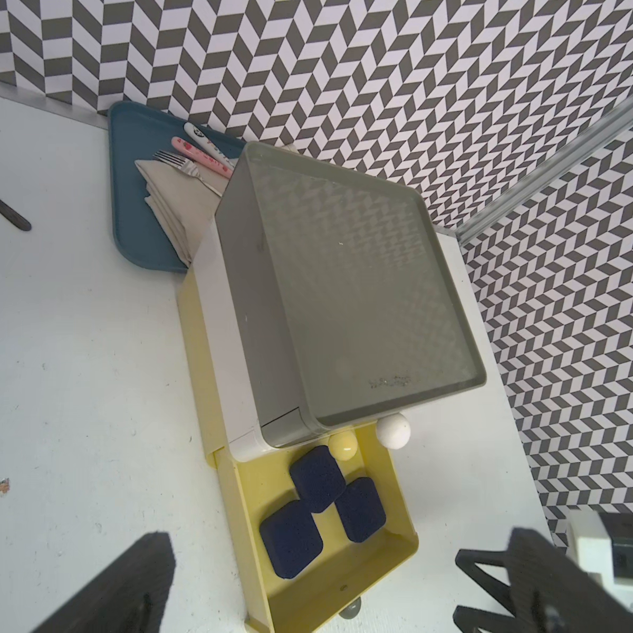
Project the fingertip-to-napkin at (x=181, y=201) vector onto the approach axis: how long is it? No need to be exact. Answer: Around 15 inches forward.
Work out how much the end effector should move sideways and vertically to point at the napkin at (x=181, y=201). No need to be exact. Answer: Just 7 inches to the left and 1 inch up.
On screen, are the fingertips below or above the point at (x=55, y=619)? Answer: The fingertips appear above the point at (x=55, y=619) in the image.
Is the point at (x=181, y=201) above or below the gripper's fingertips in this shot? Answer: In the shot, the point at (x=181, y=201) is above the gripper's fingertips.
